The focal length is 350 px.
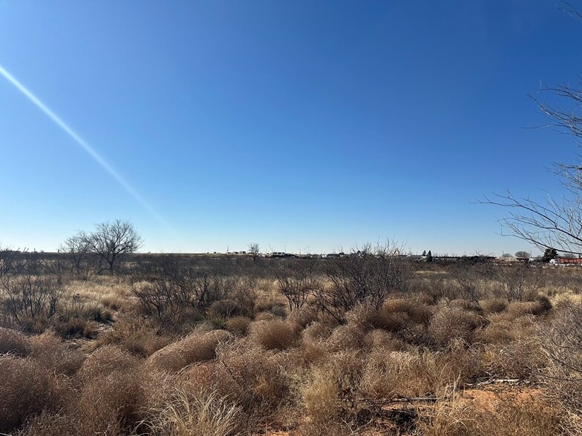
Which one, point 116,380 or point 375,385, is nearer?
point 116,380

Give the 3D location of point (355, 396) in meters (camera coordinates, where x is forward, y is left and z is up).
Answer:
(5.02, -0.92, -2.57)

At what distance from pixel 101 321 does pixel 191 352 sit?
7951 mm

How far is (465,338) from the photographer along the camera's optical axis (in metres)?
8.30

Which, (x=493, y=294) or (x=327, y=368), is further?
(x=493, y=294)

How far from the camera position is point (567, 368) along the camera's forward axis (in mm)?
4184

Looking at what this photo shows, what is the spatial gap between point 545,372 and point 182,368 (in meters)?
5.61

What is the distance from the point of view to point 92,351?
8.88 metres

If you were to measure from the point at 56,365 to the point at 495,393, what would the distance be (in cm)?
698

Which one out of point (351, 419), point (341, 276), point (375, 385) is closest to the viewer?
point (351, 419)

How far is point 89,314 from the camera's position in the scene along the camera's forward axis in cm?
1295

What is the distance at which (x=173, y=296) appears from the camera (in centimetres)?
1412

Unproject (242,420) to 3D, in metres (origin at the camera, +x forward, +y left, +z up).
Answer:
(4.41, 0.61, -2.55)

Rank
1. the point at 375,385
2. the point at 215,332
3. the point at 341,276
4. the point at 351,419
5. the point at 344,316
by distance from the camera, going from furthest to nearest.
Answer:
the point at 341,276 → the point at 344,316 → the point at 215,332 → the point at 375,385 → the point at 351,419

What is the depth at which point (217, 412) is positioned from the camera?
13.0 feet

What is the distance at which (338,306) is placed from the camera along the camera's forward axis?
11766 millimetres

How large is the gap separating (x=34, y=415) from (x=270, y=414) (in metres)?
2.94

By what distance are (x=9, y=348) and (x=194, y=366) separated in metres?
4.32

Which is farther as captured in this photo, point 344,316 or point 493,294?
point 493,294

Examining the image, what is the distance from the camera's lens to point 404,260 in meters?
13.5

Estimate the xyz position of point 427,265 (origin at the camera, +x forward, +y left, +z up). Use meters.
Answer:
(38.16, -14.90, -5.24)

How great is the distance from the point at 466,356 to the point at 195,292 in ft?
35.7

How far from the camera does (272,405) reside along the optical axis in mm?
5098
